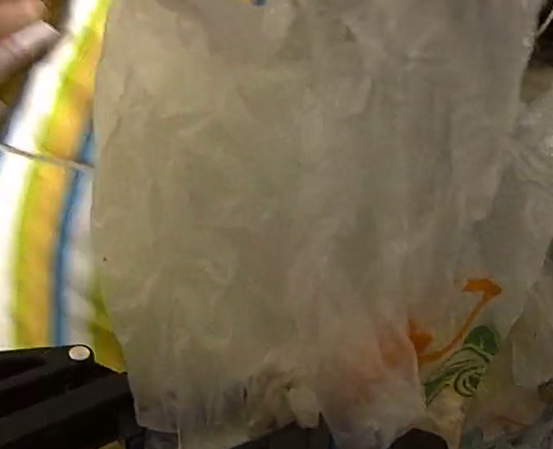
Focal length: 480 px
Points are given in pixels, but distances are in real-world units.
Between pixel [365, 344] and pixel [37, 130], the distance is 0.196 metres.
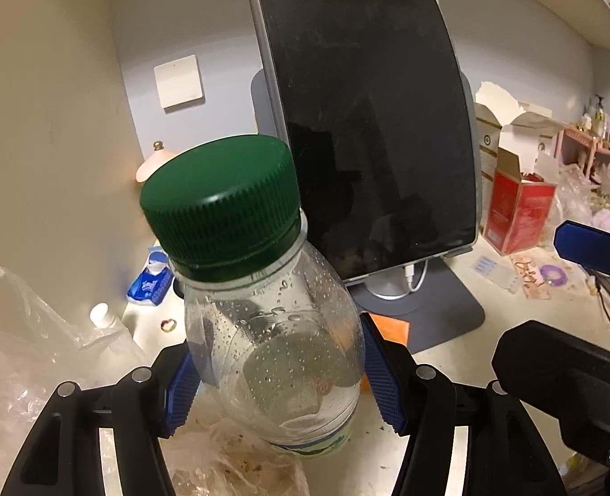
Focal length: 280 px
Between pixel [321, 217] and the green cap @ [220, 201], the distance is 0.204 metres.
